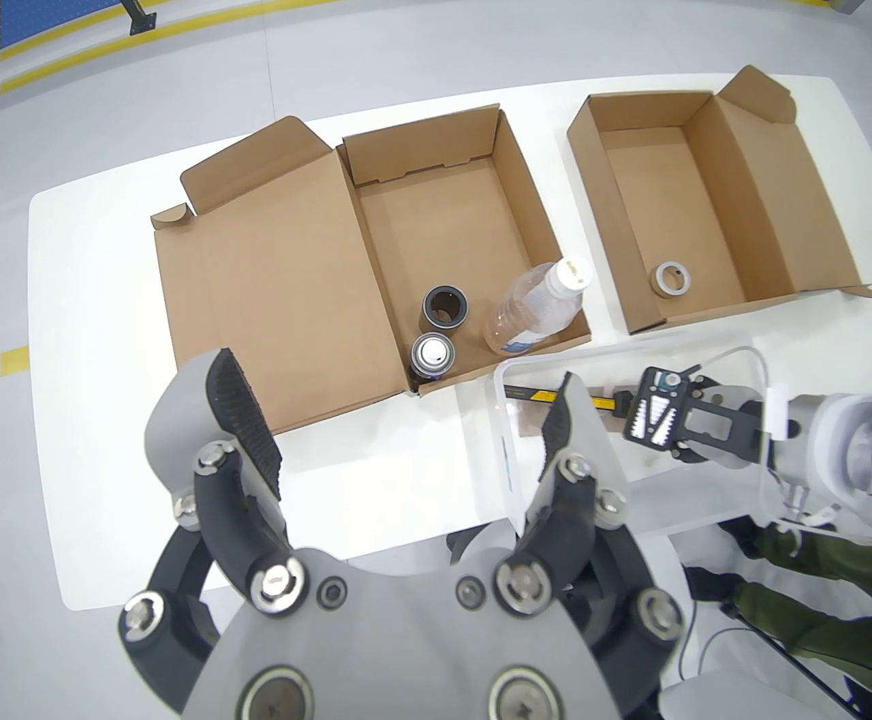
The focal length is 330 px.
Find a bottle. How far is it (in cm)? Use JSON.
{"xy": [543, 301], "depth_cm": 27.7}
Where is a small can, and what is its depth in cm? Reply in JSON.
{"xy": [431, 353], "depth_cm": 32.1}
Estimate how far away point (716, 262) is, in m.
0.455
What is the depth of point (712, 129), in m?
0.439
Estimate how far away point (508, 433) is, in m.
0.362
